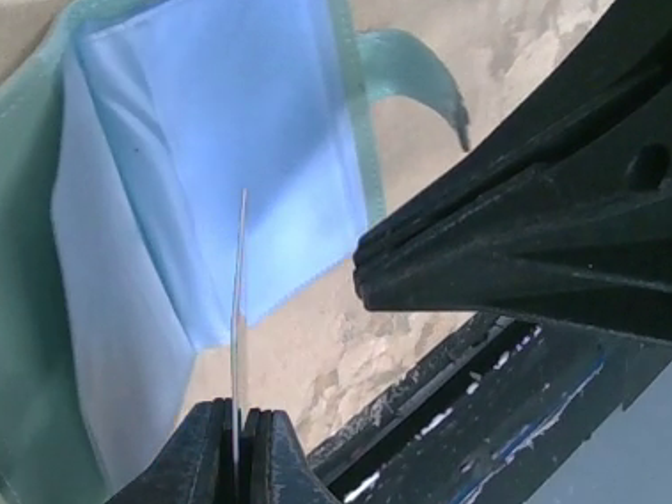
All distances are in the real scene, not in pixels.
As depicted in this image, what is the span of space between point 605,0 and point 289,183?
0.17 metres

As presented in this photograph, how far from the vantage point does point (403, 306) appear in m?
0.19

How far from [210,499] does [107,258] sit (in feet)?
0.34

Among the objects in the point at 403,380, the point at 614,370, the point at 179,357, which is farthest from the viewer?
the point at 614,370

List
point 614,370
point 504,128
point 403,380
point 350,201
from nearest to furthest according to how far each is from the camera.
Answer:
1. point 504,128
2. point 350,201
3. point 403,380
4. point 614,370

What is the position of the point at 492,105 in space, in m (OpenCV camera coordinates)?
(0.056, -0.053, 0.285)

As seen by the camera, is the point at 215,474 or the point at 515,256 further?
the point at 515,256

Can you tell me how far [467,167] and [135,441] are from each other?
4.47 inches

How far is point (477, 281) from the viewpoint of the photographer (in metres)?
0.18

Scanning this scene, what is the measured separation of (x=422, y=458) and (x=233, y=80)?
0.21 metres

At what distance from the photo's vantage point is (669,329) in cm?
18.1

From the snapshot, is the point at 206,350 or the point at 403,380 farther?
the point at 403,380

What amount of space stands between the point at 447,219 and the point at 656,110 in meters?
0.05

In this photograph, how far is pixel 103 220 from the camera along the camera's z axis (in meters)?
0.18

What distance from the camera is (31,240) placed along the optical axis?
0.17m

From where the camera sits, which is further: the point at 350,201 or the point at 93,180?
the point at 350,201

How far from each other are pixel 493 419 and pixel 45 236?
0.25m

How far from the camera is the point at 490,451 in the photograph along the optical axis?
374 millimetres

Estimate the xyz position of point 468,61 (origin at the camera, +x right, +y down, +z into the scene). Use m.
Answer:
(0.044, -0.064, 0.267)

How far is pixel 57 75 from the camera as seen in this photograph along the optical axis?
166mm

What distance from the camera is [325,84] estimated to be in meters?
0.22

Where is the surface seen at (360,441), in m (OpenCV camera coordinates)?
(0.009, 0.076, 0.304)

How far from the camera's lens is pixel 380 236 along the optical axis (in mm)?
189
